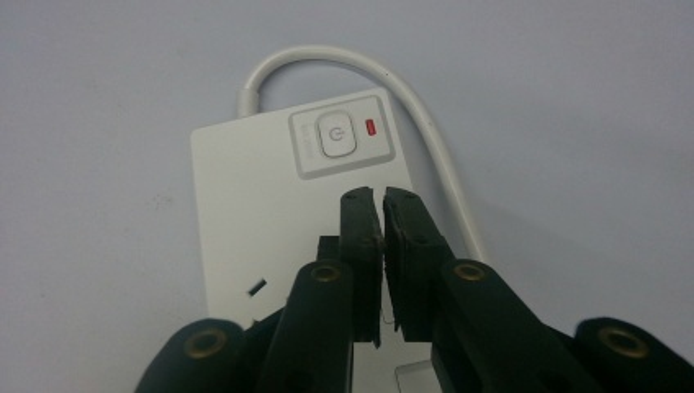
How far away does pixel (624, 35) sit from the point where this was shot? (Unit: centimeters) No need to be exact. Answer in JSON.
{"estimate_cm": 17}
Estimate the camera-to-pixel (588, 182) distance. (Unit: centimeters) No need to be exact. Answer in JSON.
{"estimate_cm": 15}
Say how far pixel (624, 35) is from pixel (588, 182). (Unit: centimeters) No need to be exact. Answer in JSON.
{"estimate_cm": 8}
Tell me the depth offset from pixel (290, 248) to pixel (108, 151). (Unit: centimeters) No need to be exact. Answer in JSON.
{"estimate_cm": 4}
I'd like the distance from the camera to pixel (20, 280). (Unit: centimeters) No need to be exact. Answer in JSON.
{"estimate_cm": 16}
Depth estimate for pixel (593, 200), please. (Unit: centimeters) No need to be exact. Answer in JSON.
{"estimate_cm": 15}
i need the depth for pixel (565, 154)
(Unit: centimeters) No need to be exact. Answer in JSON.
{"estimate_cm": 16}
